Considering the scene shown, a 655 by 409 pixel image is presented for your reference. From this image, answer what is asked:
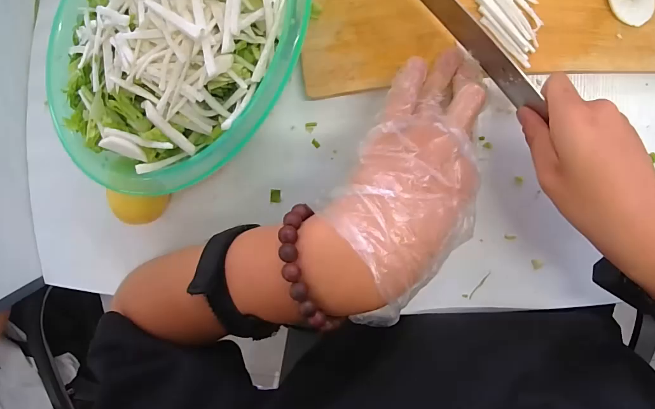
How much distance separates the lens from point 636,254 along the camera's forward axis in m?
0.17

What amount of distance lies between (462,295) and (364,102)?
0.18 metres

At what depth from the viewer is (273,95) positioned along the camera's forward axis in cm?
23.1

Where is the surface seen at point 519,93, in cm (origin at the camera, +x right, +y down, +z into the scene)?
(13.1, -8.0, 24.3)

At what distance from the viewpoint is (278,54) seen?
22.8 centimetres

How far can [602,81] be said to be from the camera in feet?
0.84

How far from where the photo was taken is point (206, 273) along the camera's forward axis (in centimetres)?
22.2

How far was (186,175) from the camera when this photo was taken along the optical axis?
0.25 m

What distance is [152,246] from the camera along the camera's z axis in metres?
0.33

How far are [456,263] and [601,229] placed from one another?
136 millimetres

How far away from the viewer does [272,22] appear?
0.755ft

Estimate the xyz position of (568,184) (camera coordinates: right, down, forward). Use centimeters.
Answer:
(13.9, -1.3, 19.8)

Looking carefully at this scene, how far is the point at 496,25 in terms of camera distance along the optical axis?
24.6 cm

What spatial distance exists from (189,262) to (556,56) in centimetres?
30.3

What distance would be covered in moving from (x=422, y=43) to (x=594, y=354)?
0.29 metres

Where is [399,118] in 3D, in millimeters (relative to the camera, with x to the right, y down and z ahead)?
(42, -51, 226)
